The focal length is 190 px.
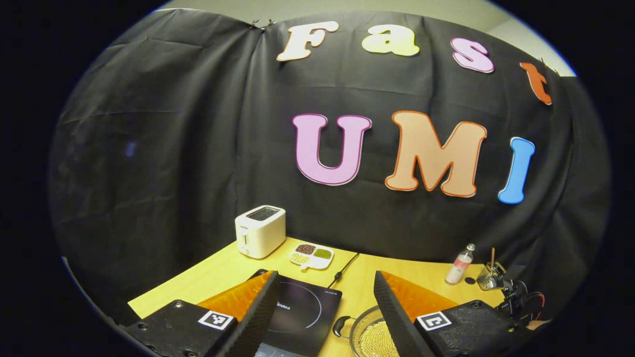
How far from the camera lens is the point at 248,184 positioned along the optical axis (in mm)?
853

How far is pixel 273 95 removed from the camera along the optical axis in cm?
76.6

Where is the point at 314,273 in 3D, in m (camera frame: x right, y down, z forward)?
(-0.014, 0.365, 0.579)

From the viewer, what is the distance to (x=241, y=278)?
1.638 feet

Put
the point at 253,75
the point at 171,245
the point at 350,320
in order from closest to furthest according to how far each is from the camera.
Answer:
the point at 350,320, the point at 171,245, the point at 253,75

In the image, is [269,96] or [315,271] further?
[269,96]

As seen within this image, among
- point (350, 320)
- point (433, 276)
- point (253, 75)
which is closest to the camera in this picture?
point (350, 320)

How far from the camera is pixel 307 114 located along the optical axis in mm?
716

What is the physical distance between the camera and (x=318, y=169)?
728mm

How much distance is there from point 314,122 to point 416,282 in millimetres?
770

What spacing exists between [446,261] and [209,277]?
911 millimetres

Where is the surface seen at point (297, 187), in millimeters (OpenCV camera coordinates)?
(-81, 42, 773)

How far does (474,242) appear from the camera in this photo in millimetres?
542

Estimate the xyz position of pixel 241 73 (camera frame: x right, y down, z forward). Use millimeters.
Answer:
(-398, -620, 788)

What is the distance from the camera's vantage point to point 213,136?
75.5cm

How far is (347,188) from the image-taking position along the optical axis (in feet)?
2.282

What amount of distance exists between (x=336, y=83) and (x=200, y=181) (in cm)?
72.7

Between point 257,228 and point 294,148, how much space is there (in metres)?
0.379

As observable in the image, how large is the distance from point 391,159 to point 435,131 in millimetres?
194

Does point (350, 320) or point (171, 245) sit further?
point (171, 245)

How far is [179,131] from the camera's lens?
612mm

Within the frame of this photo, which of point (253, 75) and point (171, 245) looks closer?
point (171, 245)

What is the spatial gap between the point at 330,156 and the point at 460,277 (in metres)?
0.714
